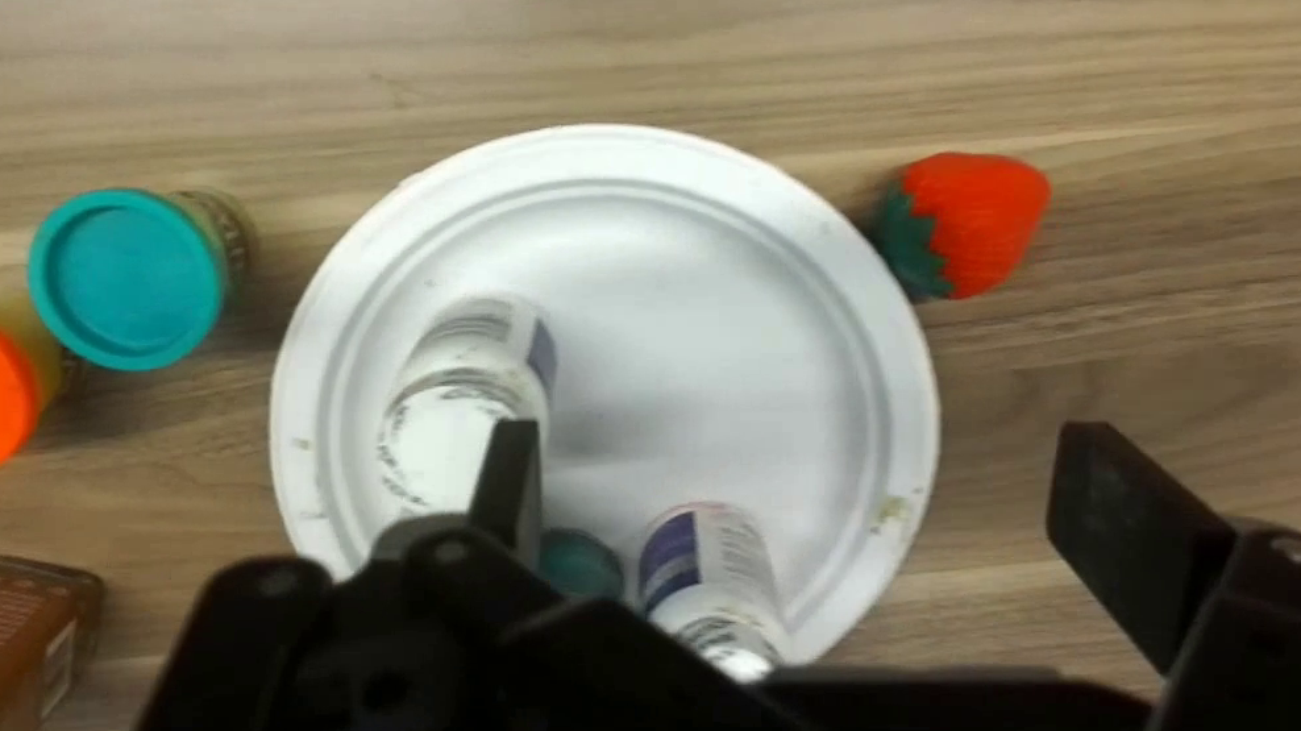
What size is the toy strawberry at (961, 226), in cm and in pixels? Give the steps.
Real size ≈ 4.6 cm
Edges: (875, 226), (1039, 226)
Size in the image = 1039 - 875 = 164 px
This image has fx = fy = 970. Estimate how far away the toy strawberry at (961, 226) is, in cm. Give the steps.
Depth = focal length * real size / size in the image = 970 * 4.6 / 164 = 27.2 cm
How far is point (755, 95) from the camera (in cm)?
30.5
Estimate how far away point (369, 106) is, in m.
0.305
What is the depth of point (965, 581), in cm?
35.8
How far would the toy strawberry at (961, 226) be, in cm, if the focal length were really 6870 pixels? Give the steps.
Depth = focal length * real size / size in the image = 6870 * 4.6 / 164 = 192.7 cm
